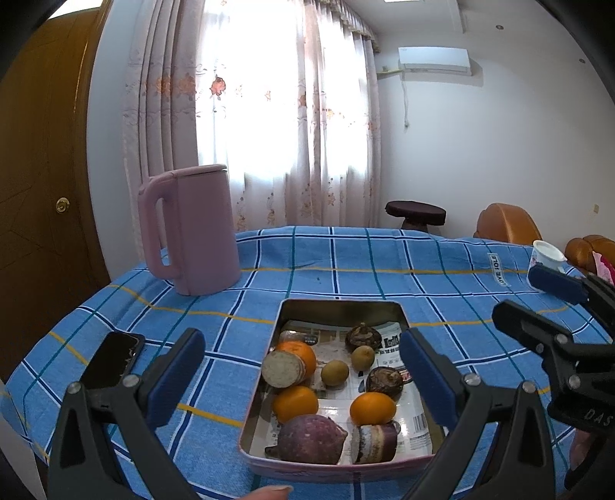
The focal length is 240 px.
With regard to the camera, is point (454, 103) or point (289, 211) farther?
point (454, 103)

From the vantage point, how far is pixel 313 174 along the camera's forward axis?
1.513m

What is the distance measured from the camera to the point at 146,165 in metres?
0.685

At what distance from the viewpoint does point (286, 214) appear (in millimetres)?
1503

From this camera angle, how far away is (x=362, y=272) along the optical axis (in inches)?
17.05

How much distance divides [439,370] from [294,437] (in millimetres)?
108

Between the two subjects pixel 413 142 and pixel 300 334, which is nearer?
pixel 300 334

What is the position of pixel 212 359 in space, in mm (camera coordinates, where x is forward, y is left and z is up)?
(243, 103, -112)

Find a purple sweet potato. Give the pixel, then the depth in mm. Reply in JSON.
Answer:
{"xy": [311, 439], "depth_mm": 123}

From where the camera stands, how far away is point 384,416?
0.516 feet

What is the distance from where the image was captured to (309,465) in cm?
10.6

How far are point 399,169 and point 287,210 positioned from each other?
5.240 ft

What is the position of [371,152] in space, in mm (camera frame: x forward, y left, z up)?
(2100, -707, 1109)

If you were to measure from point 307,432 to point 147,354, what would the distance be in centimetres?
23.2

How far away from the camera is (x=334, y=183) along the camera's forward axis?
1764 millimetres

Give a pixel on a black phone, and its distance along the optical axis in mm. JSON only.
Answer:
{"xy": [113, 360], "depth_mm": 210}

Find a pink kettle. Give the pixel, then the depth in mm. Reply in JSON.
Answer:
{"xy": [192, 230], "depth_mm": 342}

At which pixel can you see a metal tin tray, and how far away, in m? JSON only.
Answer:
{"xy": [338, 306], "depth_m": 0.283}

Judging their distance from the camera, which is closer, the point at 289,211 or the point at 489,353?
the point at 489,353

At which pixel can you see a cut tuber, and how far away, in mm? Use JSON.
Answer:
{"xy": [280, 368], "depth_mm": 178}

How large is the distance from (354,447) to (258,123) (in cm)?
131.3

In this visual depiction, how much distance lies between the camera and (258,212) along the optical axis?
126.3cm
